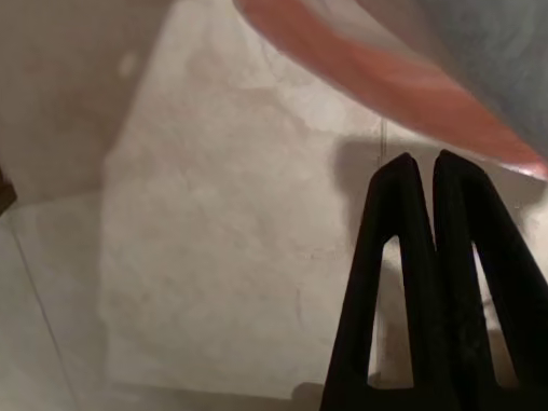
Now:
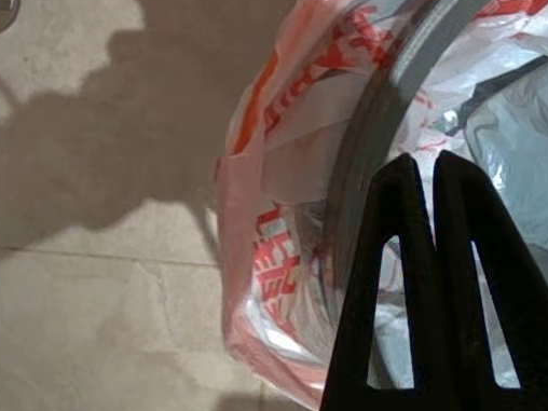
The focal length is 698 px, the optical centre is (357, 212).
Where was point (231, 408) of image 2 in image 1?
[351, 154]
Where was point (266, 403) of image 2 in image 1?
[388, 147]
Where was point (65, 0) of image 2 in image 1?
out of view
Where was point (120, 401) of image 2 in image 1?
[225, 147]
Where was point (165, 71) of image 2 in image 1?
out of view
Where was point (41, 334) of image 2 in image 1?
[129, 72]
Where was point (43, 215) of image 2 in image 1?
out of view
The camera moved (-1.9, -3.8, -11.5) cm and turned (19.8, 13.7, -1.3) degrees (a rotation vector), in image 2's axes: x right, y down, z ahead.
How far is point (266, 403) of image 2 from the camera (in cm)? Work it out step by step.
In image 1: (388, 147)
Lens distortion: small
Corrected for the turn = (388, 147) rotated by (-19.8, -13.7, 1.3) degrees = (215, 393)
Shift in x = 215 - 266 = -51 px
Pixels from centre = 215 - 357 = -142 px
Depth = (focal length * move right - pixels from centre * move ahead) / shift = (698 * (-1.9) - (-142) * (-11.5)) / (-51) = (-1326.2 - 1633) / (-51) = -2959.2 / (-51) = 58.0 cm
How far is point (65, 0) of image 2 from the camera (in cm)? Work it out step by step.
In image 1: out of view, so can't triangulate
Depth by eye: about 49.6 cm
